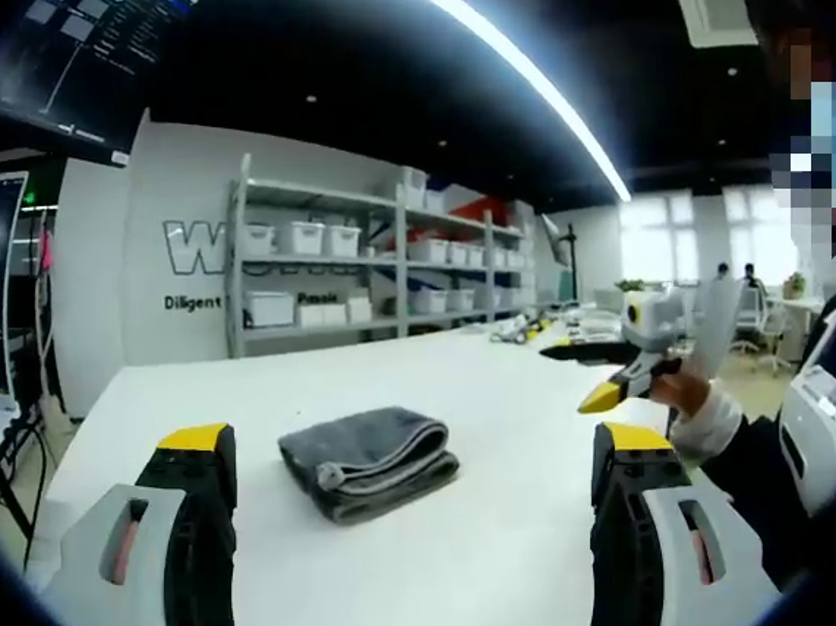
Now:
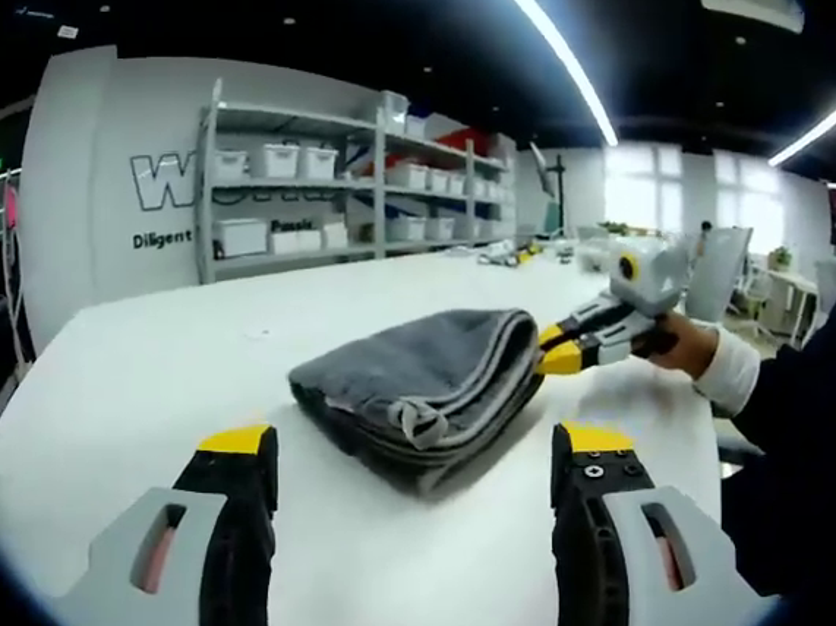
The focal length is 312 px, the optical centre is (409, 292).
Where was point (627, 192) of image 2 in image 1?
[643, 246]
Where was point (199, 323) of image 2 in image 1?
[240, 398]
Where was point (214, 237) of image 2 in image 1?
[243, 307]
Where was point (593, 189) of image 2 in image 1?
[611, 247]
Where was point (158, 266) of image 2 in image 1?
[188, 329]
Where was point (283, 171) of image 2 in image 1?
[309, 248]
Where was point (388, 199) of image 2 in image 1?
[411, 273]
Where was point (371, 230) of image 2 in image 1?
[394, 304]
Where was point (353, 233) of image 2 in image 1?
[377, 306]
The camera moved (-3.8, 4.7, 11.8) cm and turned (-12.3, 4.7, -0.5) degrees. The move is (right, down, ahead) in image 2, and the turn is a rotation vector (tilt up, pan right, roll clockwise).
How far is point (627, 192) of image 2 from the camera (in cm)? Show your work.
In image 1: (643, 246)
Lens distortion: too large to triangulate
Depth: about 474.5 cm
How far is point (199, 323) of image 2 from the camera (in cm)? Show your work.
In image 1: (240, 398)
Lens distortion: too large to triangulate
Depth: about 50.1 cm
